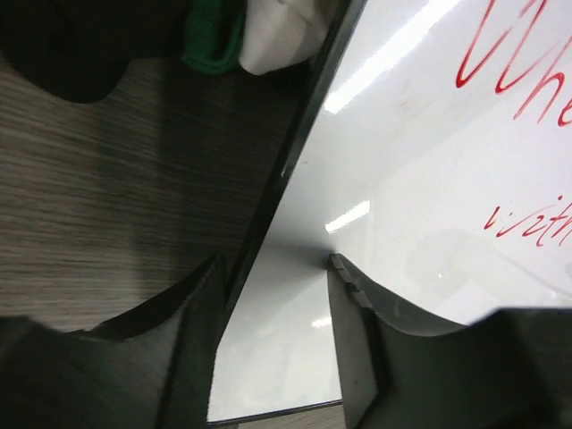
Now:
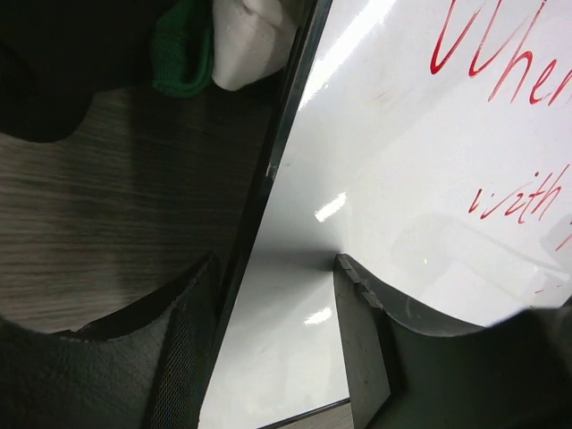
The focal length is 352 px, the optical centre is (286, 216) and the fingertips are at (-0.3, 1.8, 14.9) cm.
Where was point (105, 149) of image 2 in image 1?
[139, 117]
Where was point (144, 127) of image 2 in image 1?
[176, 100]
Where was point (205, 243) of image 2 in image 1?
[222, 220]
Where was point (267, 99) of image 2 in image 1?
[294, 90]
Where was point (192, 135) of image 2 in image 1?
[220, 114]
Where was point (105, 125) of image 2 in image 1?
[141, 94]
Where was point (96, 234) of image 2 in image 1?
[124, 196]
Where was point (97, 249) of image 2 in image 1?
[123, 210]
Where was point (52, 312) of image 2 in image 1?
[76, 262]
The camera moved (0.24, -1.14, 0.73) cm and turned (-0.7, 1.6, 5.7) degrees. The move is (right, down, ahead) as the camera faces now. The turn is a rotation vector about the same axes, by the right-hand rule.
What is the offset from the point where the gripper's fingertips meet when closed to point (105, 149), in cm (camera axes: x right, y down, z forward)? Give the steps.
In image 1: (139, 117)
Lens distortion: small
Without the rotation = (139, 117) rotated by (0.7, -1.6, -5.7) degrees = (117, 127)
Disparity in y = 127 − 149 = -22 px
Pixels from centre = 127 − 216 = -89 px
Depth = (focal length × move down − pixels from centre × move ahead) ÷ disparity = (352 × (-1.14) − (-89) × 0.73) ÷ (-22) = (-401.28 − (-64.97)) ÷ (-22) = -336.31 ÷ (-22) = 15.3 cm
Right of the camera = (x − centre x) × depth ÷ focal length = (105 − 286) × 15.3 ÷ 352 = -7.9 cm
Down from the camera = (y − centre y) × depth ÷ focal length = (149 − 216) × 15.3 ÷ 352 = -2.9 cm
From the fingertips = (right, down, depth) − fingertips = (-7.9, -2.9, 15.3) − (-0.3, 1.8, 14.9) = (-7.6, -4.7, 0.4) cm
Between the fingers? no
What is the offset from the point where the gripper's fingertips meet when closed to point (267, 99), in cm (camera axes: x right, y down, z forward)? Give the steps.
In image 1: (294, 90)
Lens distortion: small
Without the rotation = (294, 90) rotated by (0.7, -1.6, -5.7) degrees = (271, 85)
Disparity in y = 85 − 99 = -14 px
Pixels from centre = 85 − 216 = -131 px
Depth = (focal length × move down − pixels from centre × move ahead) ÷ disparity = (352 × (-1.14) − (-131) × 0.73) ÷ (-14) = (-401.28 − (-95.63)) ÷ (-14) = -305.65 ÷ (-14) = 21.8 cm
Right of the camera = (x − centre x) × depth ÷ focal length = (267 − 286) × 21.8 ÷ 352 = -1.2 cm
Down from the camera = (y − centre y) × depth ÷ focal length = (99 − 216) × 21.8 ÷ 352 = -7.2 cm
From the fingertips = (right, down, depth) − fingertips = (-1.2, -7.2, 21.8) − (-0.3, 1.8, 14.9) = (-0.9, -9.0, 6.9) cm
Between the fingers? no
